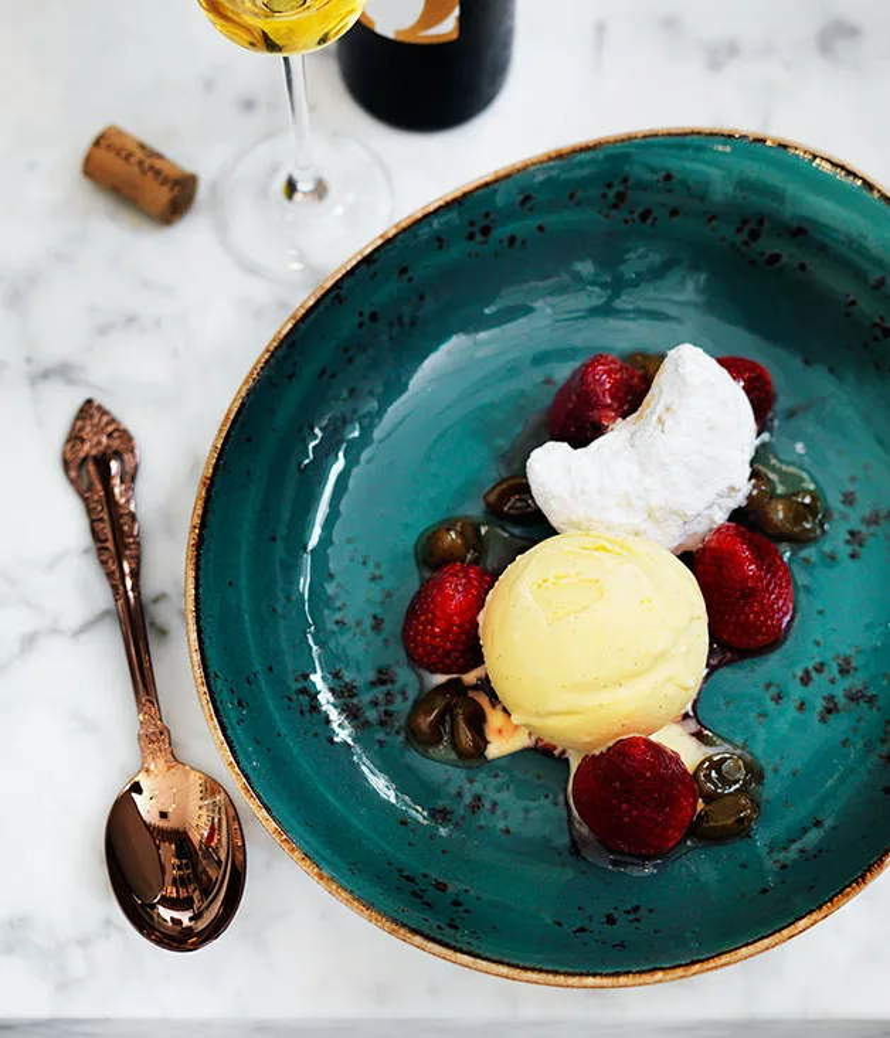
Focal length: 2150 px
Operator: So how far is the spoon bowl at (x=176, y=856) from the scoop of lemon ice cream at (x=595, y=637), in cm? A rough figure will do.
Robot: 15 cm.
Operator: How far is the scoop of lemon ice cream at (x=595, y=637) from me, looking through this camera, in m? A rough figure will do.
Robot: 0.66 m.
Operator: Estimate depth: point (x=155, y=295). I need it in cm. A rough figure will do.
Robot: 76 cm.
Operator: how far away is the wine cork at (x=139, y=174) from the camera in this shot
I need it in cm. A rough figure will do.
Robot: 76 cm.
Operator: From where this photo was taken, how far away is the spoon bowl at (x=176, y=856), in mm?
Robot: 693 mm.
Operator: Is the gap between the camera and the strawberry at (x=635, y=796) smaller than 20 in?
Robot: Nope.
